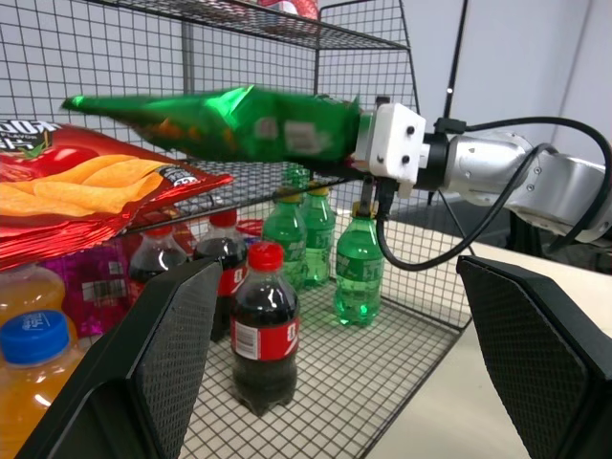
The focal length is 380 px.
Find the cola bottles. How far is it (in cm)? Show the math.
Pixel: (260, 325)
Edge pixels: (230, 328), (298, 328)
Span in pixels = 298 - 230 = 68 px
Actual span ≈ 5.7 cm
Distance = focal length · actual span / span in pixels = 380 · 5.7 / 68 = 31.9 cm
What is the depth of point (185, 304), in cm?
7.7
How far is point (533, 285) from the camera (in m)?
0.075
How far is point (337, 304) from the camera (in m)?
0.466
